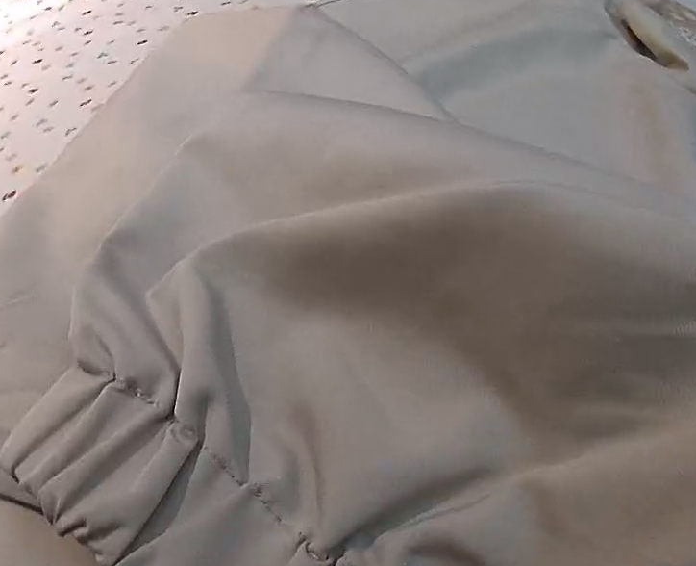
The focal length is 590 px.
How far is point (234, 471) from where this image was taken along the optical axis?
4.52 inches

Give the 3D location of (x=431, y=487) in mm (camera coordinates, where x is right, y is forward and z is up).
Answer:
(17, 114, -40)

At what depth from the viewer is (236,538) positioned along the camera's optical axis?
10.7 cm

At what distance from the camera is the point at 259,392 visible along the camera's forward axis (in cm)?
12.5

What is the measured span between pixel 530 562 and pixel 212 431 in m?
0.07

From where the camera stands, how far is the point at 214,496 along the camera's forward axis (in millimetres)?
111

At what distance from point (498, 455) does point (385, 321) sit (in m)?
0.04

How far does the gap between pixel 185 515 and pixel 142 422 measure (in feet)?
0.07

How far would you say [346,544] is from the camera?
10.8 centimetres

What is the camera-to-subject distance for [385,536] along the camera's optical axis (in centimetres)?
10.9

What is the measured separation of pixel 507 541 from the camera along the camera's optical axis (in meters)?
0.11

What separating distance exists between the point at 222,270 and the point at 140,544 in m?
0.06

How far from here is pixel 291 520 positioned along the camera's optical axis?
110 millimetres

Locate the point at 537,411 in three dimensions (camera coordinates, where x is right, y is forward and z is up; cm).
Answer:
(4.3, 12.7, -2.7)

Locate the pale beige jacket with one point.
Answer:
(462, 321)
